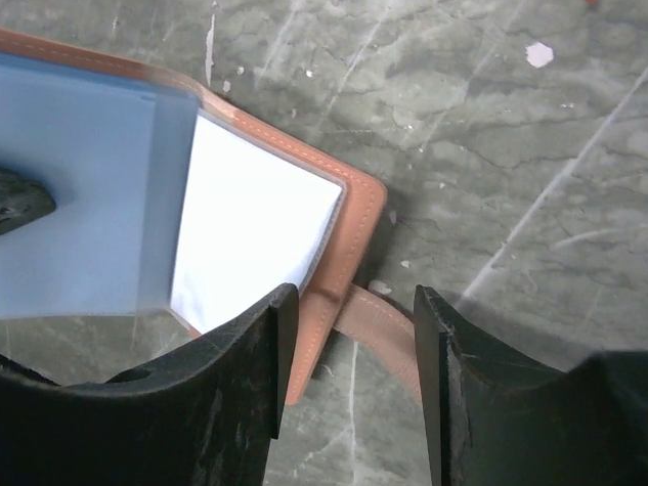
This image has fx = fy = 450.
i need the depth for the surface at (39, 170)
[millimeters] 152 millimeters, roughly.
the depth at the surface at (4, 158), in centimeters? The camera is 14.8 centimeters from the surface at (4, 158).
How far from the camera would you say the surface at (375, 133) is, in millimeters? Somewhere near 152 millimeters.
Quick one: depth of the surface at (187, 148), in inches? Looks like 6.4 inches.
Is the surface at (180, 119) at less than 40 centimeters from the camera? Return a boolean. true
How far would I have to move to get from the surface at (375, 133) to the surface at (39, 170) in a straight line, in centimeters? About 11.0 centimeters apart.
